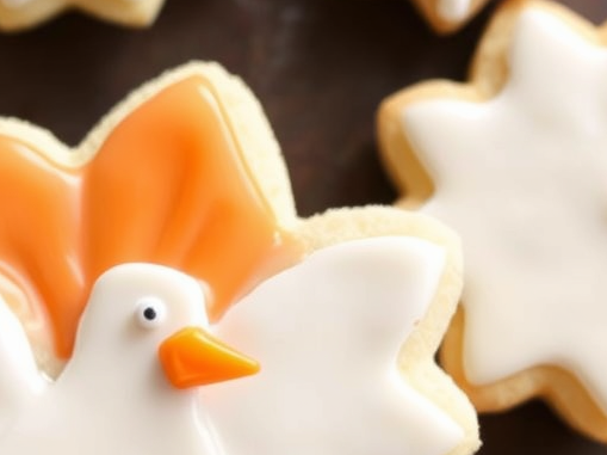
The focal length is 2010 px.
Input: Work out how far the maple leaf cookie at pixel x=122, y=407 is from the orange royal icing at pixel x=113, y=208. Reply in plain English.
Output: Just about 2.7 cm.
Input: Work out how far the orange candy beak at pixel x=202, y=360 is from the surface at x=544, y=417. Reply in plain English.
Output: Just about 7.1 cm.
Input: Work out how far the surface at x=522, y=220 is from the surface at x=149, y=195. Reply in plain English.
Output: Just about 5.9 cm.
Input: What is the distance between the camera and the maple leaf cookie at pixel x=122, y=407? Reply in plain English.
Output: Maybe 26.4 cm.
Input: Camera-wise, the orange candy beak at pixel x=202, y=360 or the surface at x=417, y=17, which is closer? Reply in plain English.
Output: The closer one is the orange candy beak at pixel x=202, y=360.
